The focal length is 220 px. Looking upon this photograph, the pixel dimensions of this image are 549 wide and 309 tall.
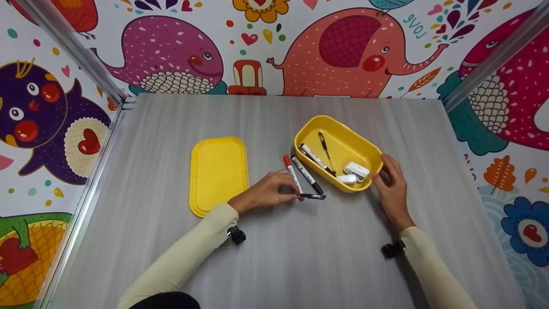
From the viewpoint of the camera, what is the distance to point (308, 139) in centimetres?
72.7

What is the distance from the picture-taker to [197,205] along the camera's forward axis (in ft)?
2.042

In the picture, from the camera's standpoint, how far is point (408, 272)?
0.554 m

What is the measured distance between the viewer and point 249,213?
623 mm

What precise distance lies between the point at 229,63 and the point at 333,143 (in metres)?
0.413

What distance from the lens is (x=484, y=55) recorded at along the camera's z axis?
65.2cm

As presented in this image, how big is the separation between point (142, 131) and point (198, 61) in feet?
0.967

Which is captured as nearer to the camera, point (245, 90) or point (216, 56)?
point (216, 56)

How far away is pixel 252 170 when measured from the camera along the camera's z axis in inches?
26.56

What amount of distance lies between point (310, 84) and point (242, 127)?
0.908ft

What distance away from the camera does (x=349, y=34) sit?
60.6 cm

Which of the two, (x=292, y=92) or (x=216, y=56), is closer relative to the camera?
(x=216, y=56)

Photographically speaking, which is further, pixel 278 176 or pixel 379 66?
pixel 379 66

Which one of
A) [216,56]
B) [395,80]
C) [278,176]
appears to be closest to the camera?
[278,176]

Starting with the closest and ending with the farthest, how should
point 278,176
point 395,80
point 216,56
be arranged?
point 278,176 → point 216,56 → point 395,80

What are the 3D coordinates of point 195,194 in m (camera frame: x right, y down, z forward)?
(-0.226, 0.124, 0.636)

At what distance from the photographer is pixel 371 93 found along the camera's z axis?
80.1 cm

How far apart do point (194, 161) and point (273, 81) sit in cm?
36.8

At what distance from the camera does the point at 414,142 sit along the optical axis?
2.392 feet

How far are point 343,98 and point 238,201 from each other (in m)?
0.542

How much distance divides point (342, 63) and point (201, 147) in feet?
1.681

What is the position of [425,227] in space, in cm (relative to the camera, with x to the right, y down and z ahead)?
(41.3, 21.1, 61.4)

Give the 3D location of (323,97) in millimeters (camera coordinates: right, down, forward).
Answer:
(180, -193, 819)
